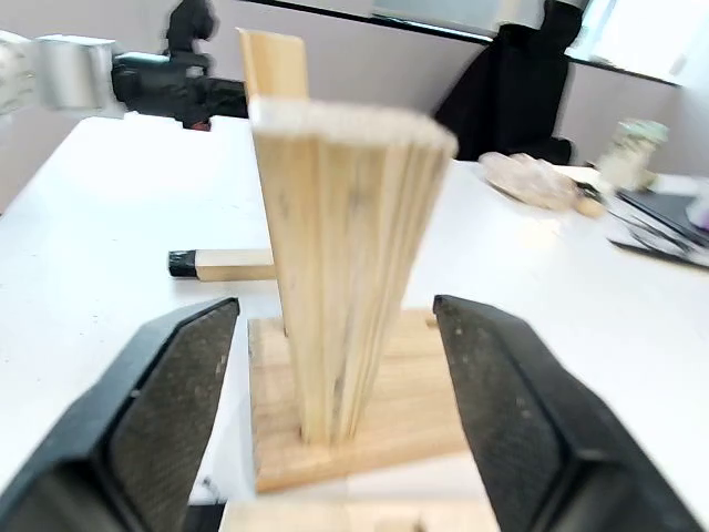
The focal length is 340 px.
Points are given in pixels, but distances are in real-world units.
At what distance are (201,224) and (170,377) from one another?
1.354 ft

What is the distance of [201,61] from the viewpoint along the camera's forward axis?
0.305 m

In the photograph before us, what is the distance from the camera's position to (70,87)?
0.949ft

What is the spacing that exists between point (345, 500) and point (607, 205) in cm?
80.6

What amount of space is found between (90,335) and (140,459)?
11.51 inches

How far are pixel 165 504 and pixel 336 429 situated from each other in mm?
165

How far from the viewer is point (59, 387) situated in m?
0.249

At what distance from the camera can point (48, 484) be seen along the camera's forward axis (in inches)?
1.79

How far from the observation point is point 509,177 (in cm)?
69.3

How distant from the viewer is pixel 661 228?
2.168ft

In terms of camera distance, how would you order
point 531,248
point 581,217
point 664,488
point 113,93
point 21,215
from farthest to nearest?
point 581,217 > point 531,248 > point 21,215 > point 113,93 > point 664,488

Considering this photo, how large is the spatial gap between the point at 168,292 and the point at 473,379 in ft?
1.091

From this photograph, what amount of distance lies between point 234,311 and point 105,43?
1.126 ft

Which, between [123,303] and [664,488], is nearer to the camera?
[664,488]

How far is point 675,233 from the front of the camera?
65.4cm

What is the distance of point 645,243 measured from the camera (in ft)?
1.977

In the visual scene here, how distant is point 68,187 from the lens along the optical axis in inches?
18.05

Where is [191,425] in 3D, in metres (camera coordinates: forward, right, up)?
(0.074, -0.034, -0.031)

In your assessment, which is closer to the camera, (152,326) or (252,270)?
(152,326)

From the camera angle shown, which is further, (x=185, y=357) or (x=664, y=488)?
(x=185, y=357)

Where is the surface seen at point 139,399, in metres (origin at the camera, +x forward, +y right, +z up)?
(0.058, -0.036, -0.020)

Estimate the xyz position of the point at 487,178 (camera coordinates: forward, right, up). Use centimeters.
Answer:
(71.6, 30.2, 22.5)

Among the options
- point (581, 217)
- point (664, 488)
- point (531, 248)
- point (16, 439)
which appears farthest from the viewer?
point (581, 217)
